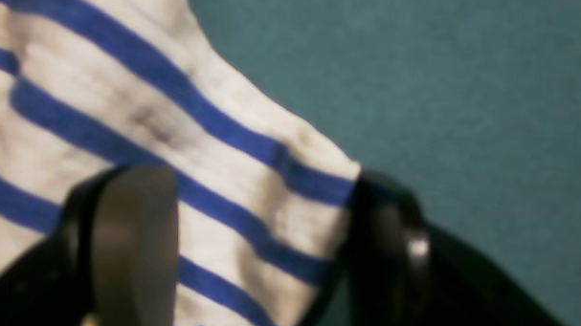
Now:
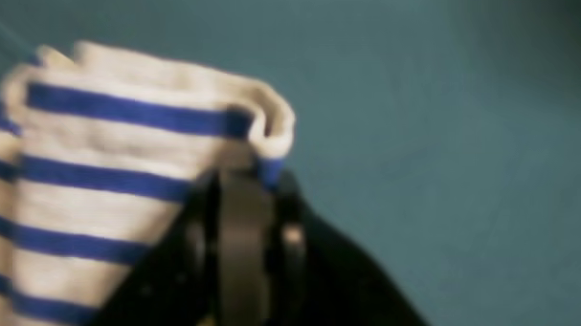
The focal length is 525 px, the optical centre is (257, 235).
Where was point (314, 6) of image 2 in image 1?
out of view
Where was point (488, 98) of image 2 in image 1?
out of view
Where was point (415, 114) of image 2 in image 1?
out of view
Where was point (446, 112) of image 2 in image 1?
out of view
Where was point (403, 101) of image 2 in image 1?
out of view
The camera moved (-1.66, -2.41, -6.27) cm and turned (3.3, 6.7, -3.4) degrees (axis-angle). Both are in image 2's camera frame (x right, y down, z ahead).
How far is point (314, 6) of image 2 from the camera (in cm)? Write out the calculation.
Match in image 1: out of view, so can't triangulate
Depth ≈ 17.3 cm
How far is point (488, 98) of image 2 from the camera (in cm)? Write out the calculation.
Match in image 1: out of view, so can't triangulate
Depth ≈ 16.5 cm
